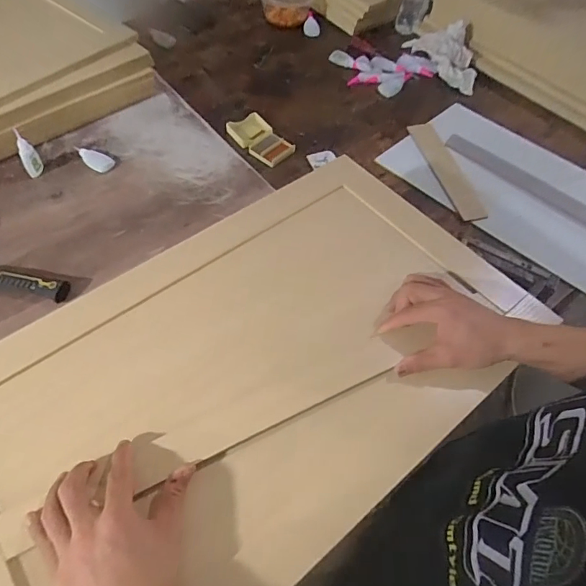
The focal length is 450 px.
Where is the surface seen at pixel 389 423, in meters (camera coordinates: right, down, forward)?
(0.101, 0.137, 0.468)

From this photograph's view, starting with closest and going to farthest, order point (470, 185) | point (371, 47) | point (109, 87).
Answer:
point (470, 185) → point (109, 87) → point (371, 47)

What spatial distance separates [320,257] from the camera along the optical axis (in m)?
0.602

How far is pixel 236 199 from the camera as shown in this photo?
0.862 metres

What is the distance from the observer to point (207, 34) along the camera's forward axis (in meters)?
1.193

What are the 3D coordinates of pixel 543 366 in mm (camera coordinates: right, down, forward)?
(258, 75, 461)

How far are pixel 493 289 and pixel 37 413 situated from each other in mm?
536

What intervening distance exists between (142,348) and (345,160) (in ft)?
1.374

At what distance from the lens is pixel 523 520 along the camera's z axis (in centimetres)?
25.2

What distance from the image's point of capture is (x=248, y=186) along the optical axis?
0.881m

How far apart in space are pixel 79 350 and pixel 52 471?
0.129 m

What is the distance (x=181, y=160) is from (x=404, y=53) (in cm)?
61.4

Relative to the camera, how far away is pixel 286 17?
49.19 inches

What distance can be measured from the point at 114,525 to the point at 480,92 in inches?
43.24

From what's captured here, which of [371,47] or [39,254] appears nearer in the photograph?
[39,254]

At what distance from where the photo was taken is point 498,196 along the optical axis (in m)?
0.843

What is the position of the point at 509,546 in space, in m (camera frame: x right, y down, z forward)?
(0.121, 0.143, 0.251)

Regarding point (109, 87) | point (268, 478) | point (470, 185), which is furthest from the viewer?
point (109, 87)

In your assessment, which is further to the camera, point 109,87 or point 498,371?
point 109,87

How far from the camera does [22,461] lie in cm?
43.5

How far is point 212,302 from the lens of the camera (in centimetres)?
54.8

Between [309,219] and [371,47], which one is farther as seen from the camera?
[371,47]

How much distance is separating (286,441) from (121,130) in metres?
0.792
